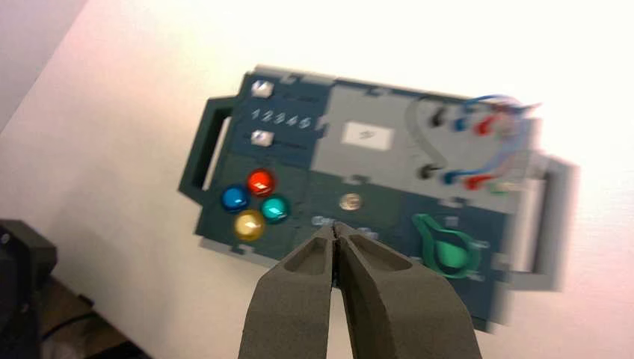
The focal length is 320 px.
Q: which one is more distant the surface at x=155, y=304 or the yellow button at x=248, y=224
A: The surface at x=155, y=304, I'd say.
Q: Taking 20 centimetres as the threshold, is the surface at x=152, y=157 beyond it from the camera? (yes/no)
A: yes
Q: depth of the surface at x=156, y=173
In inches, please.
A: The depth is 18.8 inches.
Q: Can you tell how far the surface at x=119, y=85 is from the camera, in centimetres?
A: I'd estimate 52.5 centimetres.
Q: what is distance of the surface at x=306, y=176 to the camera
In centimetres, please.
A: 34.3 centimetres or so.
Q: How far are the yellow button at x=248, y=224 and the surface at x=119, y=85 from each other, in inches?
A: Somewhere around 14.8 inches.
